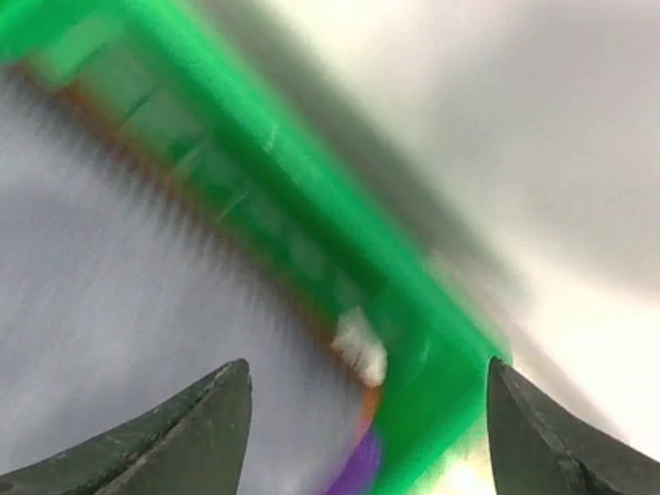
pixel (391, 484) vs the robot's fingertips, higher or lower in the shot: lower
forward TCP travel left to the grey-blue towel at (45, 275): 37 millimeters
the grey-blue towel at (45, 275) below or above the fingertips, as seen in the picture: above
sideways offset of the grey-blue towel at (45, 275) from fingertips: 93 millimeters to the left
